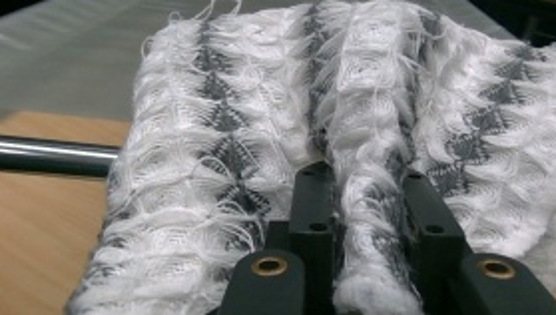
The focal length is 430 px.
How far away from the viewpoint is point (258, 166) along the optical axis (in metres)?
0.113

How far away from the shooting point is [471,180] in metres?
0.111

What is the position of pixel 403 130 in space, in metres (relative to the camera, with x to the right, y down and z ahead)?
(0.032, -0.007, 0.107)

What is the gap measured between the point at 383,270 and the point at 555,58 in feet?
0.349

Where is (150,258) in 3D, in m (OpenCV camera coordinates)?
(-0.027, 0.022, 0.094)

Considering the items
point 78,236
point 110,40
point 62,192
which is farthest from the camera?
point 62,192

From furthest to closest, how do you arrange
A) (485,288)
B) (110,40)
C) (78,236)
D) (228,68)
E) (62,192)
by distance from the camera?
1. (62,192)
2. (78,236)
3. (110,40)
4. (228,68)
5. (485,288)

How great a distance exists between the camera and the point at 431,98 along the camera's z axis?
0.128 metres

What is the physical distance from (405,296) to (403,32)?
0.078 m

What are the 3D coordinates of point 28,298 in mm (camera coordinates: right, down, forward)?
(-171, 98, 311)

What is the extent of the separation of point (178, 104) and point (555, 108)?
0.108 m

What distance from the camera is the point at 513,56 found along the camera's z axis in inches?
5.46

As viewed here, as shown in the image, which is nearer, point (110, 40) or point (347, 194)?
point (347, 194)

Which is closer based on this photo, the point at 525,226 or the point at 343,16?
the point at 525,226

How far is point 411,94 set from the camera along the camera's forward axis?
4.51 inches

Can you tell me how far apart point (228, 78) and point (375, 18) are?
0.046 metres

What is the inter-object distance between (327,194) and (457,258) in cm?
2.9

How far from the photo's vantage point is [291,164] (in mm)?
116

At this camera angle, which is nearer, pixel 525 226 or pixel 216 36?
pixel 525 226

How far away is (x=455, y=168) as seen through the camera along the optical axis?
4.49 inches

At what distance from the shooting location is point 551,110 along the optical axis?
0.394 ft

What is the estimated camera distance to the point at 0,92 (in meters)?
0.157
